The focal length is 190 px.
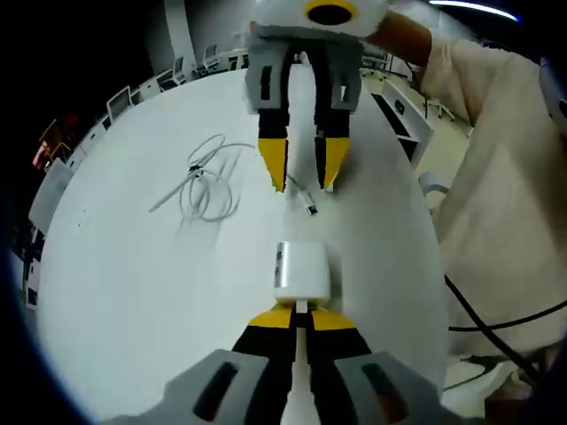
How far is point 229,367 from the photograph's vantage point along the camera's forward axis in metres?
0.047

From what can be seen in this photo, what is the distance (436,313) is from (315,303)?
0.114m

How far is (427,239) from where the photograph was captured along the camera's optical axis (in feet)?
0.495

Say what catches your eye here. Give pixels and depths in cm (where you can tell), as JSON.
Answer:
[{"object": "round white table", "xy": [133, 292]}, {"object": "white charger adapter", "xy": [299, 269], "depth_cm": 10.7}]

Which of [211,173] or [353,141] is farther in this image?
[353,141]

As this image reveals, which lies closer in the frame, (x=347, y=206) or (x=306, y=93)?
(x=347, y=206)

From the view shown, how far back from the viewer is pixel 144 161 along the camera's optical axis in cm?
25.0

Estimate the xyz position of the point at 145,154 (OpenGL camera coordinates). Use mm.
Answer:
(-301, 126, -263)

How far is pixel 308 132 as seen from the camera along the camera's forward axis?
0.800 feet

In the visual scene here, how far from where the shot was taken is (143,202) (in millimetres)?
196

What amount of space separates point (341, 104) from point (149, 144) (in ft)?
1.278

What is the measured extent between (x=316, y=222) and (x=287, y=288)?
3.06 inches

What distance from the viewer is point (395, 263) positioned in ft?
0.467

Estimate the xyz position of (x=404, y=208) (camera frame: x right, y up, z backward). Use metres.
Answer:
(0.110, 0.010, -0.170)

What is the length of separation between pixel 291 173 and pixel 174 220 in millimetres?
145

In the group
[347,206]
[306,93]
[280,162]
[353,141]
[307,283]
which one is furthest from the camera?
[306,93]

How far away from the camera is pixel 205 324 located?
122 mm

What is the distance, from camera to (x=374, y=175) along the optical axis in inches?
7.68
